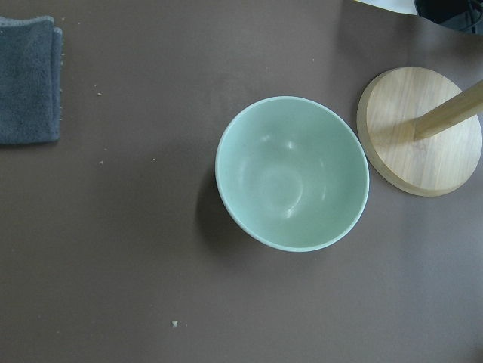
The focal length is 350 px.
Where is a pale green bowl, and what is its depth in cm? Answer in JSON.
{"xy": [292, 172], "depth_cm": 33.7}
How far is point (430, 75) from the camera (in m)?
0.400
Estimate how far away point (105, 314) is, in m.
0.289
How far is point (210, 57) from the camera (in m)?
0.363
